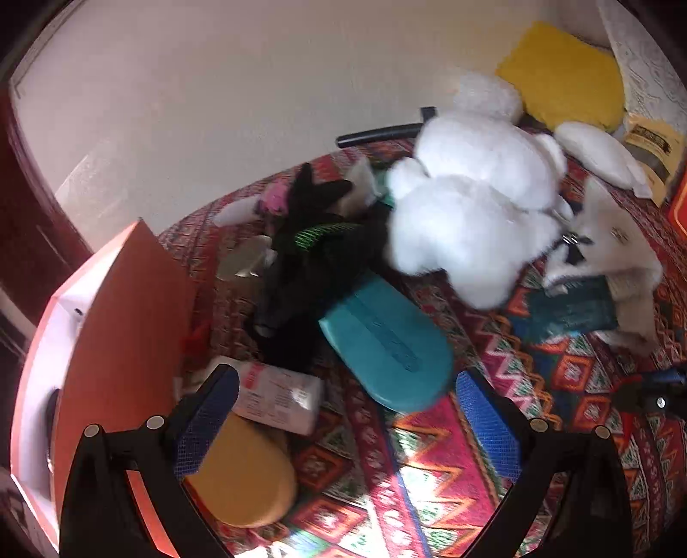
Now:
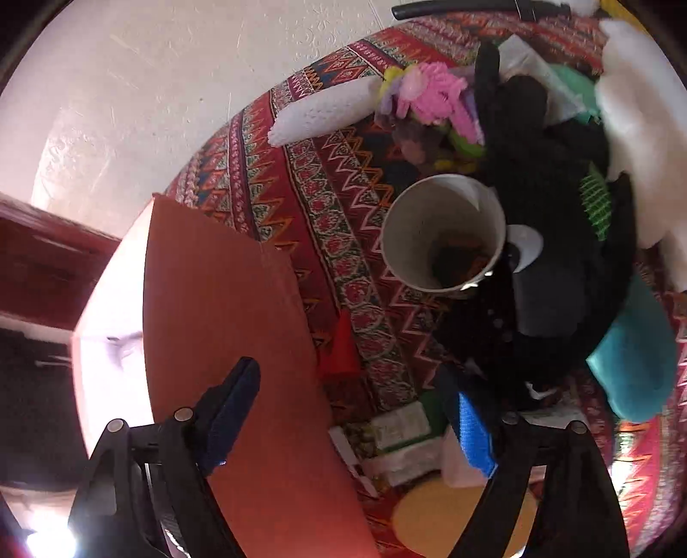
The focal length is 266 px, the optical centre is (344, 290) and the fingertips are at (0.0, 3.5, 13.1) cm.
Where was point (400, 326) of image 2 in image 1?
[233, 326]
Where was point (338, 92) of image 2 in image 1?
[253, 198]
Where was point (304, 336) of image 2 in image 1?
[185, 327]
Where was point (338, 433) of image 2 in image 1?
[180, 378]
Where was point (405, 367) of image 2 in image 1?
[228, 349]
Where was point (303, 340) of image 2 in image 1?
[184, 328]
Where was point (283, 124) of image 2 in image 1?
[223, 212]
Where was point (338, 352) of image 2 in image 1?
[198, 336]
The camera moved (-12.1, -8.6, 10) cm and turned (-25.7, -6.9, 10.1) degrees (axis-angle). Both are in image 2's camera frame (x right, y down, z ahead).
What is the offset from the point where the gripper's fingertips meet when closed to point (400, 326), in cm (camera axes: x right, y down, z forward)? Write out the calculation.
In image 1: (233, 326)
Lens distortion: too large to triangulate
Depth ≈ 16.4 cm
Right of the camera ≈ 3.6 cm
Down from the camera ≈ 2.3 cm
From the fingertips = (right, down, depth) − fingertips = (3.6, 2.3, 16.4) − (0.0, 3.5, 13.1) = (3.6, -1.2, 3.3) cm
Between the fingers? no
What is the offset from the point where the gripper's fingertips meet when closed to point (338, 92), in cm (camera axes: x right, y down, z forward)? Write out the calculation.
In image 1: (253, 198)
Lens distortion: too large to triangulate
Depth ≈ 19.8 cm
Right of the camera ≈ -0.5 cm
Down from the camera ≈ -18.5 cm
From the fingertips = (right, down, depth) − fingertips = (-0.5, -18.5, 19.8) − (0.0, 3.5, 13.1) = (-0.5, -22.0, 6.7) cm
Between the fingers? no
